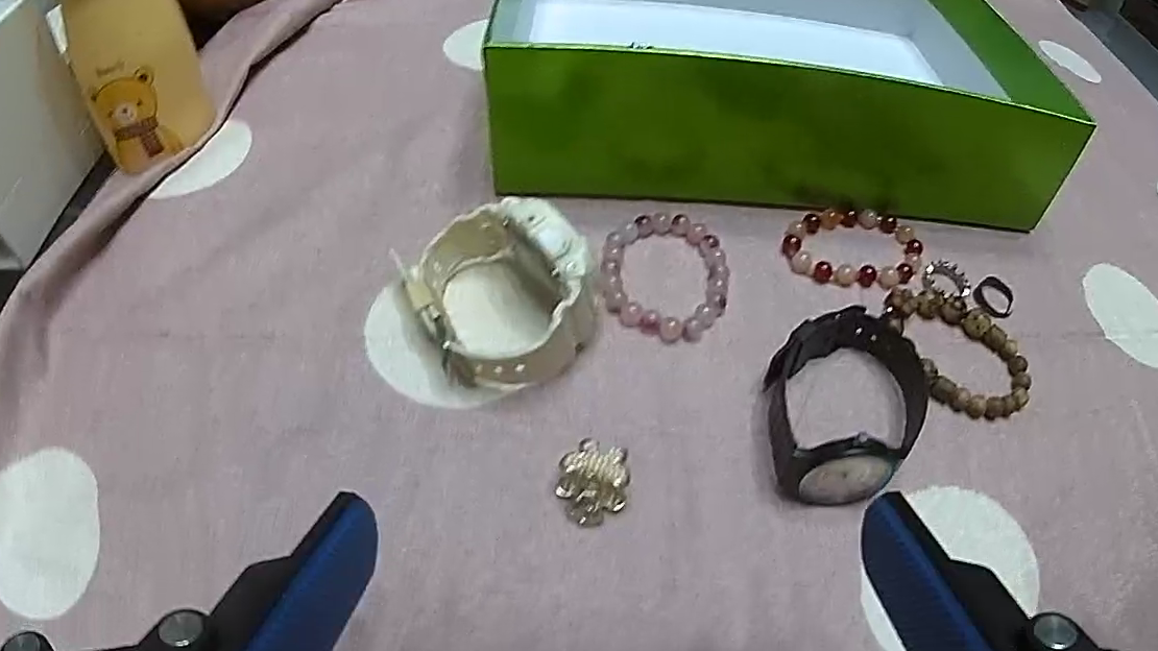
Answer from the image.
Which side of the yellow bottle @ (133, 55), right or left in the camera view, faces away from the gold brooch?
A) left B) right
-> A)
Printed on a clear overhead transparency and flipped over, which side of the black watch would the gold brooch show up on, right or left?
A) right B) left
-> A)
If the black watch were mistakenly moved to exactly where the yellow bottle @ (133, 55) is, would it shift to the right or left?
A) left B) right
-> A)
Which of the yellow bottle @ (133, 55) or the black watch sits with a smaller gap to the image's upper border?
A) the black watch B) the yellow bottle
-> B)
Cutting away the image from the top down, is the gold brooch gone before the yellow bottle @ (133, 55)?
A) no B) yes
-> A)
